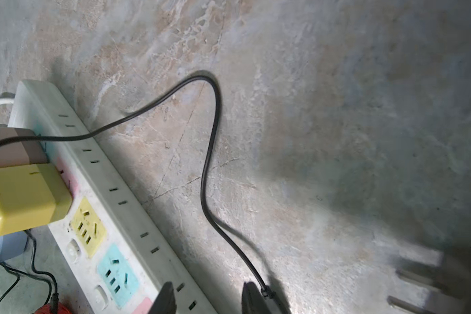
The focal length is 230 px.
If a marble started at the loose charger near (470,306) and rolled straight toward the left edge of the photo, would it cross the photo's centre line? yes
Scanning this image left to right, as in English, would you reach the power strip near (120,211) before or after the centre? before
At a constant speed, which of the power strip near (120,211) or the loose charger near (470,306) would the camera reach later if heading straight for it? the power strip
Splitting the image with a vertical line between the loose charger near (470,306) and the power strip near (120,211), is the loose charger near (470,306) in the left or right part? right
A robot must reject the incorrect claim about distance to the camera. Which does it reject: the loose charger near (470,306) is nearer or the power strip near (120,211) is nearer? the power strip is nearer
